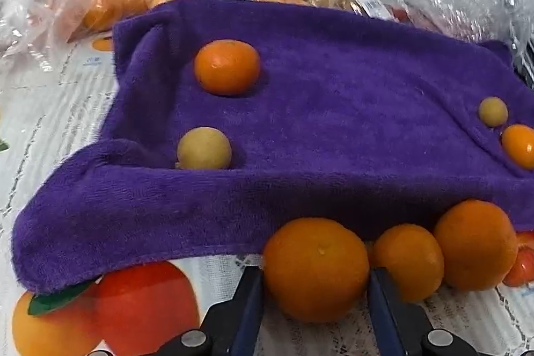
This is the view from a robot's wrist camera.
In camera-relative terms, what left/right, up/down and forward/back movement carries the small orange seen at (227, 67) to the position of the large orange seen at (316, 263)? -> 2.1 inches to the right; 3.8 inches down; 3.0 inches back
Which way across the photo must the large orange seen at (316, 263) be dragged so that it reaches the small yellow-green fruit seen at (203, 150)? Answer right or left. -> Left
In the wrist camera image, does the small orange seen at (227, 67) need to be moved right or left to be at the purple towel seen at (358, 125)? -> Right
Picture-wise, does getting the purple towel seen at (358, 125) to the small orange seen at (227, 67) require moving it down or up? -> Up
On screen, relative to the large orange seen at (316, 263), is the small yellow-green fruit seen at (203, 150) up or down? -> Up
Measured from the camera, is the small yellow-green fruit seen at (203, 150) farther or closer than the purple towel seen at (358, 125)? -> Closer
